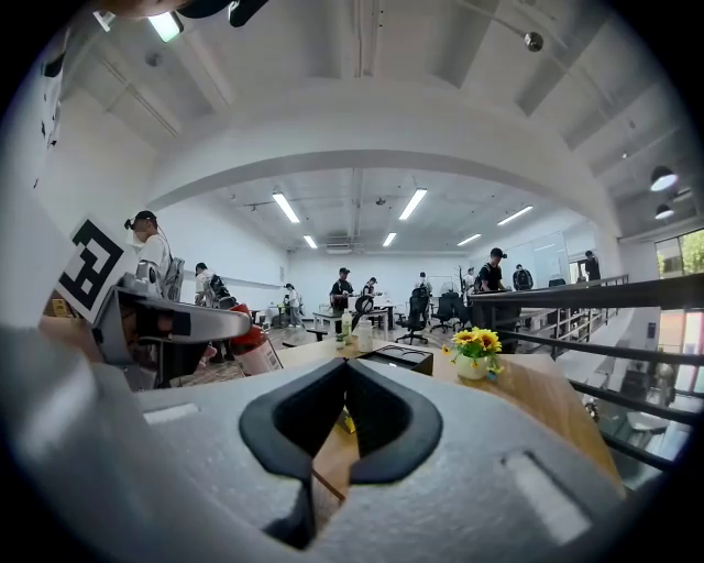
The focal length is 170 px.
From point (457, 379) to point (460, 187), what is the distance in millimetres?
4461

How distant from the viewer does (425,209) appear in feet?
14.486

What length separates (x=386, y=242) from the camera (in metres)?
5.381

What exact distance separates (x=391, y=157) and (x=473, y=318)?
145.1 centimetres

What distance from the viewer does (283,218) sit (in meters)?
4.272

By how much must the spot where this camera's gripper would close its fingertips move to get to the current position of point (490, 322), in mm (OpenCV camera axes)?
(966, 251, 826)

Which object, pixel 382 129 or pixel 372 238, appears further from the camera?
pixel 372 238

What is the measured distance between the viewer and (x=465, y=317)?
3.575 meters

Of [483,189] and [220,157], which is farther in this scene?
[483,189]

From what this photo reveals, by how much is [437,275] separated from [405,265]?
1232 mm

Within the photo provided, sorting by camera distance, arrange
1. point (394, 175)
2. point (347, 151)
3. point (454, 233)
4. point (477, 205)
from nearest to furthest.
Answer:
point (347, 151)
point (394, 175)
point (477, 205)
point (454, 233)

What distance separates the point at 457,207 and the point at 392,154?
4195mm

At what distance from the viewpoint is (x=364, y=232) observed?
583.1 cm

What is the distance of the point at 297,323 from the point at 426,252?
201.13 inches

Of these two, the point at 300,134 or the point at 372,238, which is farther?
the point at 372,238

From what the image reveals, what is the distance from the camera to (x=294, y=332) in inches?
171.73

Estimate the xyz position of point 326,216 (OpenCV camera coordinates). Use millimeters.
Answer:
(-725, -1833, 4653)

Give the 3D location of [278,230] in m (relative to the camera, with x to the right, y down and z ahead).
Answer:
(-2.305, -1.550, 4.967)

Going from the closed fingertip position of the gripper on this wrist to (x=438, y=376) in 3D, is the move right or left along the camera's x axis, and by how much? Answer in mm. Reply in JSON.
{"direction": "right", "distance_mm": 317}

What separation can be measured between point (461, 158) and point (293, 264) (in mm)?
5691

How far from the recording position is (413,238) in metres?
5.820

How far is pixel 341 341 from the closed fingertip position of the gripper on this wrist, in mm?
851

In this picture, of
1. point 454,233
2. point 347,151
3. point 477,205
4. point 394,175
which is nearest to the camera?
point 347,151

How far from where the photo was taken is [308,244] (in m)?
5.853

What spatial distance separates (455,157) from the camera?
3.582ft

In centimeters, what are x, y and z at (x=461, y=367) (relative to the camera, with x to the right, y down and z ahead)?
(37.3, 30.1, 46.2)

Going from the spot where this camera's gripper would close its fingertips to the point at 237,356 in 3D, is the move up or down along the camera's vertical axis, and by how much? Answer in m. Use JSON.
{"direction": "down", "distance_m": 0.030}
